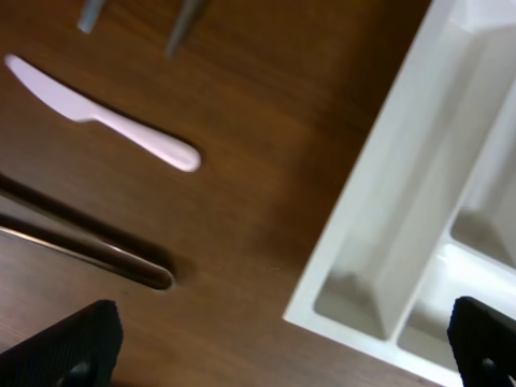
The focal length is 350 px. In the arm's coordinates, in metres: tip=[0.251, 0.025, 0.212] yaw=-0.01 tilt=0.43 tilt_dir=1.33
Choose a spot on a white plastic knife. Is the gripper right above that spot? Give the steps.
White plastic knife: pixel (80, 109)
Going straight down, the gripper lands at: (260, 222)
Error right in the image ≈ -0.153 m
Error up in the image ≈ 0.095 m
Image right, in the arm's axes = (cos(yaw), sin(yaw)) = (cos(-0.01), sin(-0.01)) = (1.000, -0.010)
Image up, in the arm's axes = (-sin(yaw), cos(yaw)) = (0.010, 1.000)
Move = error right · image right + error up · image up = -0.153 · (1.000, -0.010) + 0.095 · (0.010, 1.000) = (-0.152, 0.097) m
Goal = tip + move = (0.251, 0.025) + (-0.152, 0.097) = (0.099, 0.122) m
Length of the move = √((-0.152)² + 0.097²) = 0.180 m
Lined up (within 0.02 m)? 0.180 ≥ 0.02, so no
